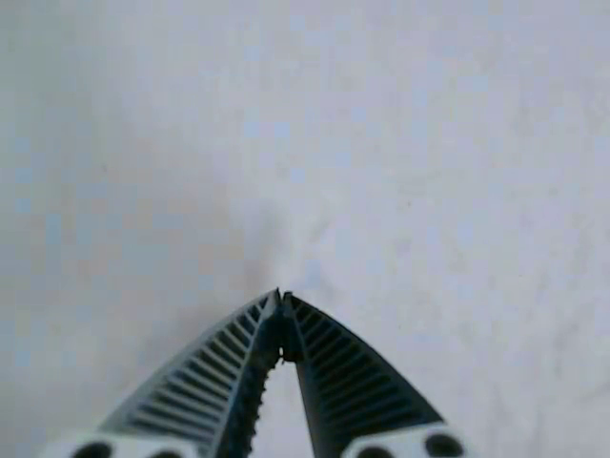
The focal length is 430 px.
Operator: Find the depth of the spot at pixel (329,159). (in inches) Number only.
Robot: 5.8
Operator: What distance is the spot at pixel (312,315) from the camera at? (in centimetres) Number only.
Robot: 11.5
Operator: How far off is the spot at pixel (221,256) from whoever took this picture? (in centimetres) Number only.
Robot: 14.8
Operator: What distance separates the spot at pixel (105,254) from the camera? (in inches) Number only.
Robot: 5.8
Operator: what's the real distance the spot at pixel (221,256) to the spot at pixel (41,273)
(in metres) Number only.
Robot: 0.061
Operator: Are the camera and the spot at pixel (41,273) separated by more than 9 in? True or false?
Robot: false
